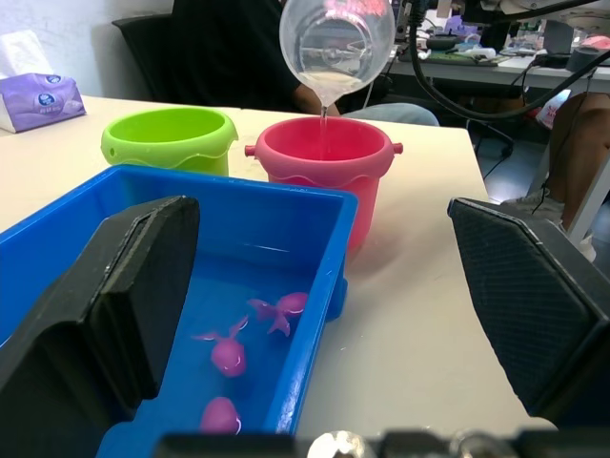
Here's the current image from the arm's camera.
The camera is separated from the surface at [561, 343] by 6.1 centimeters.
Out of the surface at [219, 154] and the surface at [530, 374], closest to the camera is the surface at [530, 374].
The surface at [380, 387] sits 21.8 centimeters from the camera.
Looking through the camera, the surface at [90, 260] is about 6.2 centimeters away.
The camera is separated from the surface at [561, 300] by 6.0 centimeters.
